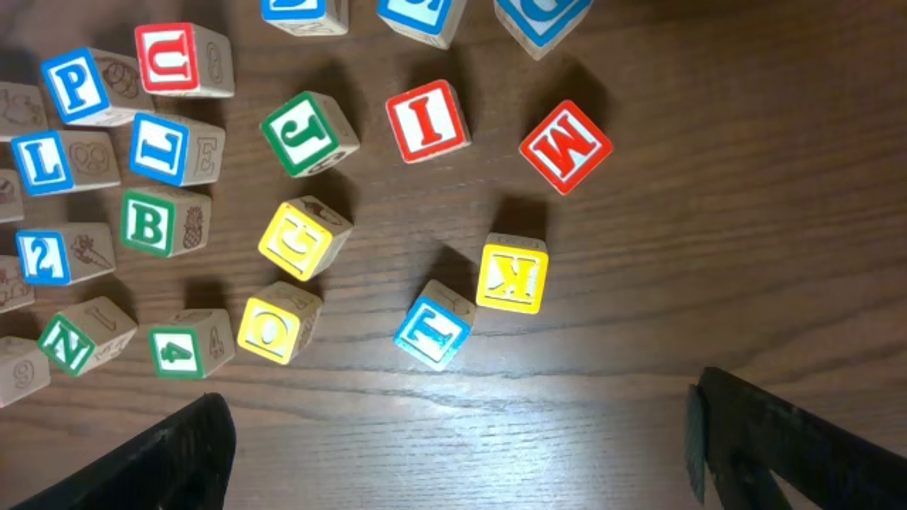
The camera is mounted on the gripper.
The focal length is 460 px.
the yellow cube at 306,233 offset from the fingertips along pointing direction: 5 in
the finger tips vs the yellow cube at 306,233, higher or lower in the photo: lower
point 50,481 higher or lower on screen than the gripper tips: lower
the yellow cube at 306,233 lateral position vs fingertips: left: 3 in
